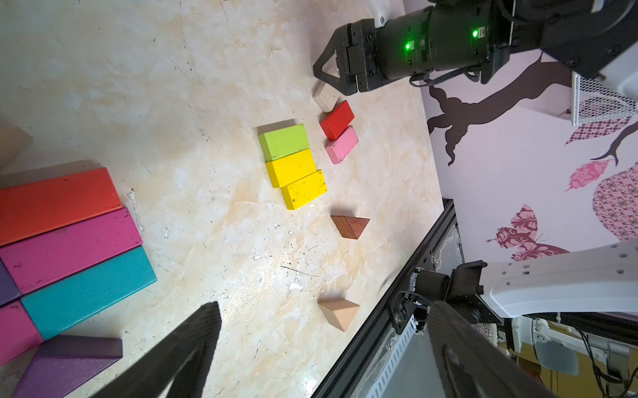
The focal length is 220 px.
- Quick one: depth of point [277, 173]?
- ~9.9 inches
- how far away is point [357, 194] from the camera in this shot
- ~14.6 inches
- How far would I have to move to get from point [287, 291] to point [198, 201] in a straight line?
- ~5.7 inches
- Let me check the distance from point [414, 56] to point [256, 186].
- ~8.2 inches
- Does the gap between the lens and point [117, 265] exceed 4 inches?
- yes
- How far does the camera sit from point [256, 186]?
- ~9.8 inches
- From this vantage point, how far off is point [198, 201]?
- ~8.2 inches
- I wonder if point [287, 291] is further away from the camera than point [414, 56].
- yes
